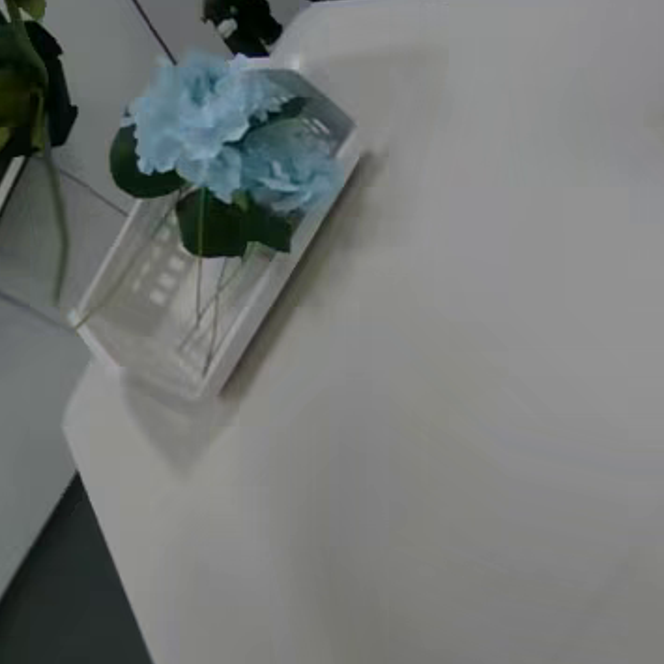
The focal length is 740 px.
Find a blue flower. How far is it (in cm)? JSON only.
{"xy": [285, 167], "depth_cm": 69.1}
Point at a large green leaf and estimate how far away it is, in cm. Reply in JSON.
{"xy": [122, 158], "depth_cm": 75.1}
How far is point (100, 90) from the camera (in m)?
2.26
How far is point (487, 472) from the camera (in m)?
0.50
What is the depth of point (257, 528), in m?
0.67
